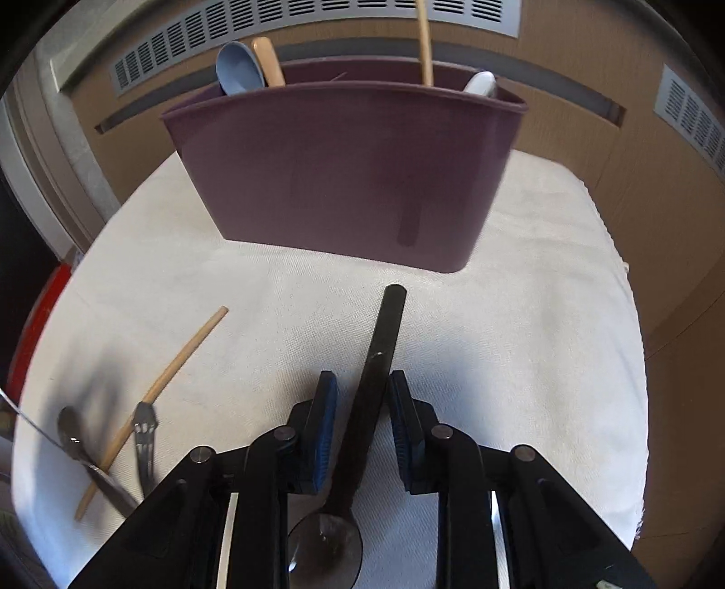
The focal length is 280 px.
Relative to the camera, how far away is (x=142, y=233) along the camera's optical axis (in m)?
0.201

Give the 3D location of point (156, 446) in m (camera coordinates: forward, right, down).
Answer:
(0.106, -0.110, 0.075)

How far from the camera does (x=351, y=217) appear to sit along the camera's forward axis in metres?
0.139

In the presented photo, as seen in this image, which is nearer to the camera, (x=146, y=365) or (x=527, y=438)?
(x=527, y=438)

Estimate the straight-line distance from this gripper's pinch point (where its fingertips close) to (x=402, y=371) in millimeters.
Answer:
21

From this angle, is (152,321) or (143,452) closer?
(143,452)

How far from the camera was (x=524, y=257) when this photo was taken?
16.0 cm

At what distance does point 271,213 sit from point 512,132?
0.429ft

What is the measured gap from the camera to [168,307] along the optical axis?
0.153 m

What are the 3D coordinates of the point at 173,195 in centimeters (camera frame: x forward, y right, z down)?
(22.9, -19.8, -11.9)

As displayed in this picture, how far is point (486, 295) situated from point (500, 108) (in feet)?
0.333

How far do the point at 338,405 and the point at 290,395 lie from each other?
0.076 feet

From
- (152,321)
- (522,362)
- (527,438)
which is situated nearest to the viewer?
(527,438)

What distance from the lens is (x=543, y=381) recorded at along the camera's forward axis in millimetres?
115

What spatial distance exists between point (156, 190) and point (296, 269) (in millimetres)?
249

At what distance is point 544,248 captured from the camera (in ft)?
0.529

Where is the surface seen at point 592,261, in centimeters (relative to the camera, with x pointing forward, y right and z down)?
(15.0, 16.8, -3.4)

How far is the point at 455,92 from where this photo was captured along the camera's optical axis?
0.071m

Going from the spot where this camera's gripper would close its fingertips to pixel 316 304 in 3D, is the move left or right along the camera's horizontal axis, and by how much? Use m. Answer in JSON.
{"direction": "left", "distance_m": 0.025}

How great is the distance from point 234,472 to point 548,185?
0.999 feet

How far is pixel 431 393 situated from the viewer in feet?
0.395

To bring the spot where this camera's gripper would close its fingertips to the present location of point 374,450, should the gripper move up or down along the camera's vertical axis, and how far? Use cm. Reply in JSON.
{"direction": "down", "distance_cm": 2.4}

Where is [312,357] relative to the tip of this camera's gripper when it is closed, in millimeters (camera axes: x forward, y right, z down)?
(4, -25, -12)

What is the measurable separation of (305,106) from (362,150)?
30 mm

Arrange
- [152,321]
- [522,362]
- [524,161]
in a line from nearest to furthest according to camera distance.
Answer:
[522,362] → [152,321] → [524,161]

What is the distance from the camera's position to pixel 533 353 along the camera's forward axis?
4.88 inches

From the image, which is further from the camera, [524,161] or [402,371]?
[524,161]
